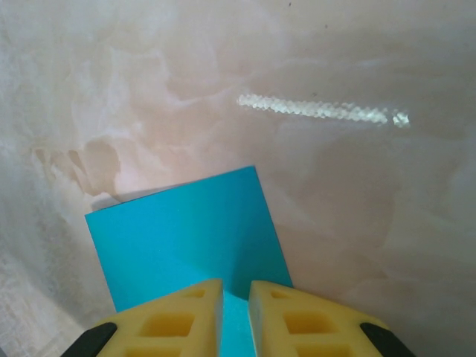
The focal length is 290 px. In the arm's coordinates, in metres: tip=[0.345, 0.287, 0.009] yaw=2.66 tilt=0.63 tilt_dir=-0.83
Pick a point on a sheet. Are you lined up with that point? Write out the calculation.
Sheet: pixel (186, 238)
Going straight down, the gripper lands at: (243, 288)
Offset right in the image ≈ -0.024 m
Offset up in the image ≈ 0.012 m
Image right, in the arm's axes = (cos(yaw), sin(yaw)) = (cos(2.66), sin(2.66)) = (-0.886, 0.463)
Image up, in the arm's axes = (-sin(yaw), cos(yaw)) = (-0.463, -0.886)
Move = offset right × image right + offset up × image up = -0.024 × (-0.886, 0.463) + 0.012 × (-0.463, -0.886) = (0.016, -0.022) m
Target = tip + move = (0.345, 0.287) + (0.016, -0.022) = (0.361, 0.265) m
Length of the move = √(0.016² + (-0.022)²) = 0.027 m
Lined up (within 0.02 m)? 0.027 ≥ 0.02, so no
